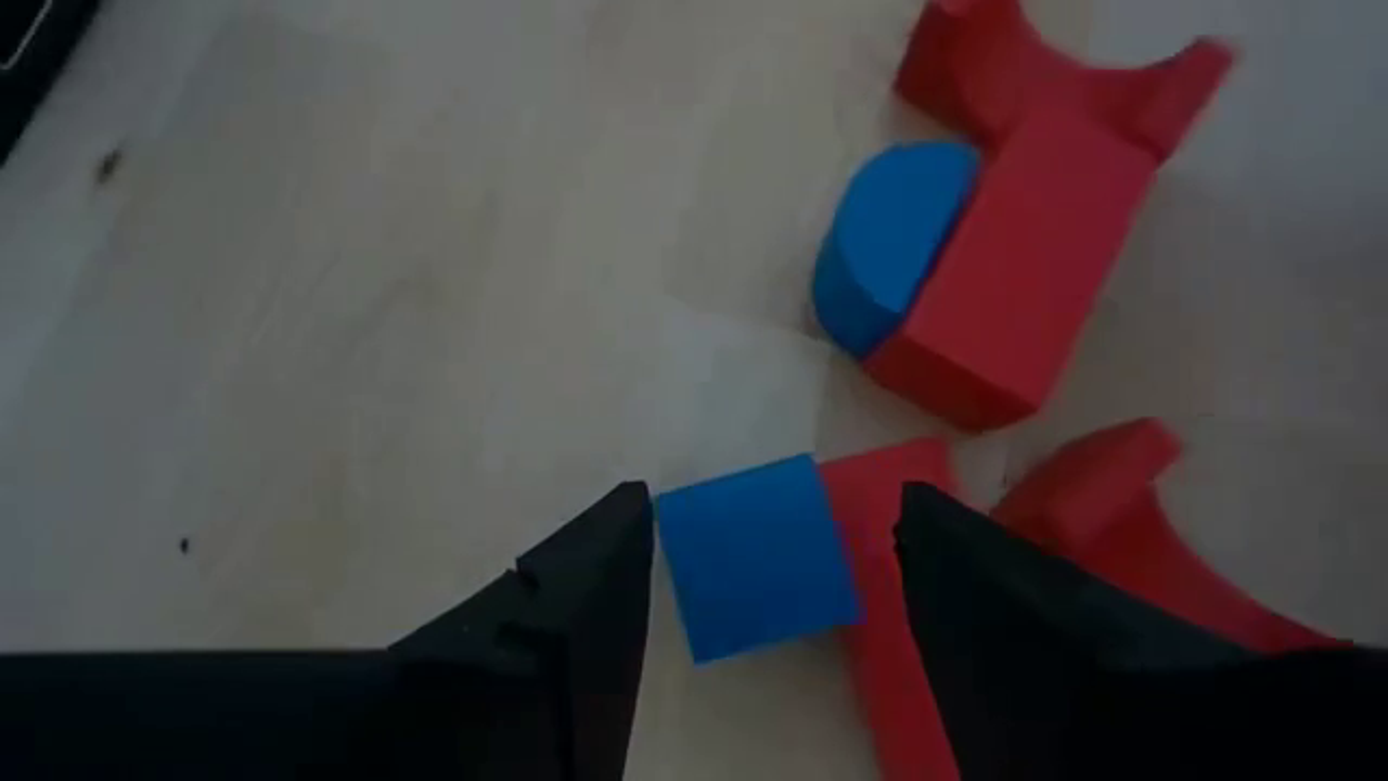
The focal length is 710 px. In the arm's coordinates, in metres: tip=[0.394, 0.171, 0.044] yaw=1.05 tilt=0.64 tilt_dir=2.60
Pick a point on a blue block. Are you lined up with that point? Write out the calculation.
Blue block: pixel (755, 556)
Where the gripper would land if lowered straight down: (755, 523)
Offset right in the image: about 0.000 m
Offset up in the image: about -0.006 m
Image right, in the arm's axes = (cos(yaw), sin(yaw)) = (cos(1.05), sin(1.05)) = (0.498, 0.867)
Image up, in the arm's axes = (-sin(yaw), cos(yaw)) = (-0.867, 0.498)
Move = offset right * image right + offset up * image up = 0.000 * (0.498, 0.867) + (-0.006) * (-0.867, 0.498) = (0.005, -0.003) m
Goal = tip + move = (0.394, 0.171) + (0.005, -0.003) = (0.399, 0.168) m
Distance to move = sqrt(0.005^2 + (-0.003)^2) = 0.006 m
Lined up (within 0.02 m)? 0.006 < 0.02, so yes
